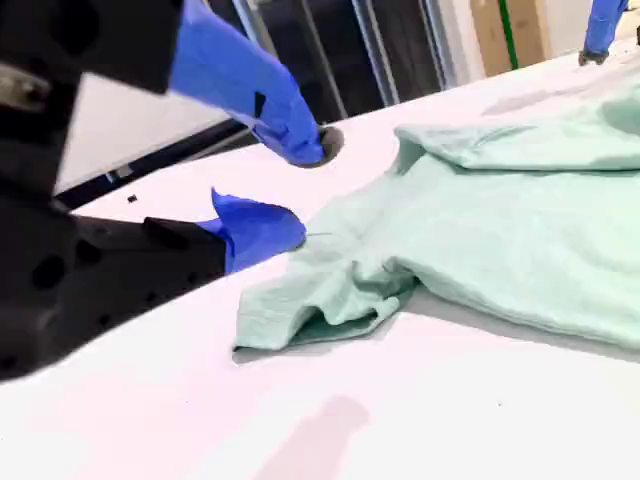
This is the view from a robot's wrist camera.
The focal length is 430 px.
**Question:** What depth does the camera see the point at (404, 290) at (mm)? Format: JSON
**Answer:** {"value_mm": 168}

